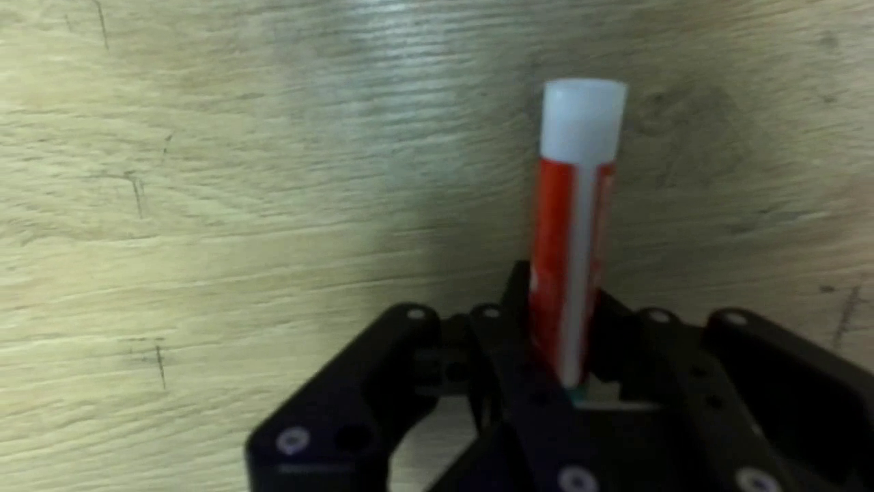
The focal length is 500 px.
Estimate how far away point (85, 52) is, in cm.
16.6
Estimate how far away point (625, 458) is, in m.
0.083
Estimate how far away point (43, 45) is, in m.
0.167
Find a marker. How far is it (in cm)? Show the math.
Location: (584, 101)
Opposite edges: (536, 226), (604, 236)
Span in pixels = √((604 - 536)² + (236 - 226)²) = 69 px
True span ≈ 1.9 cm
Depth = focal length × true span / span in pixels = 500 × 1.9 / 69 = 13.8 cm
